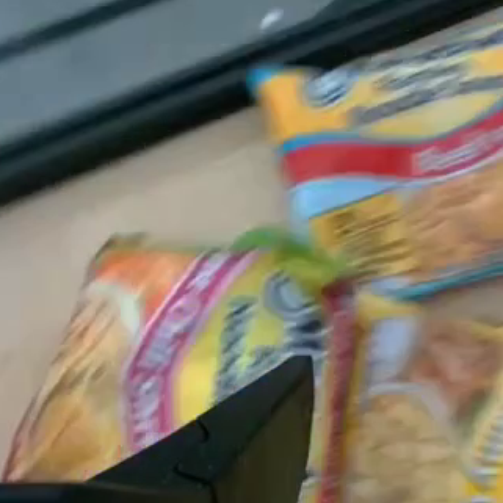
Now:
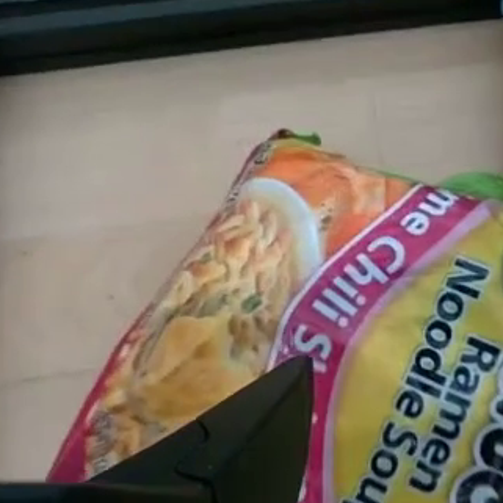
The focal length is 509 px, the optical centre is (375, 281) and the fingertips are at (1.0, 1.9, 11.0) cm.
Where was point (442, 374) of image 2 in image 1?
[235, 382]
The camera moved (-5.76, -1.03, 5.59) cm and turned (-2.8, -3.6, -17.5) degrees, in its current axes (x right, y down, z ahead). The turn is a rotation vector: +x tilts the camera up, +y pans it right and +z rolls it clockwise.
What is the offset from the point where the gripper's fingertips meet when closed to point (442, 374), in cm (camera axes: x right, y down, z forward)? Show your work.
Same point in image 1: (235, 382)
Lens distortion: small
With the camera's turn undone = (235, 382) rotated by (2.8, 3.6, 17.5) degrees = (250, 315)
Shift in x = 250 - 442 = -192 px
Pixels from centre = 250 - 375 = -125 px
Depth = (focal length × move right - pixels from centre × move ahead) / shift = (509 × (-5.76) - (-125) × 5.59) / (-192) = (-2931.84 - (-698.75)) / (-192) = -2233.09 / (-192) = 11.6 cm
Right of the camera = (x - centre x) × depth / focal length = (442 - 375) × 11.6 / 509 = 1.5 cm
Down from the camera = (y - centre y) × depth / focal length = (374 - 281) × 11.6 / 509 = 2.1 cm
Offset = (right, down, depth) - fingertips = (1.5, 2.1, 11.6) - (1.0, 1.9, 11.0) = (0.5, 0.2, 0.6) cm
Between the fingers? maybe
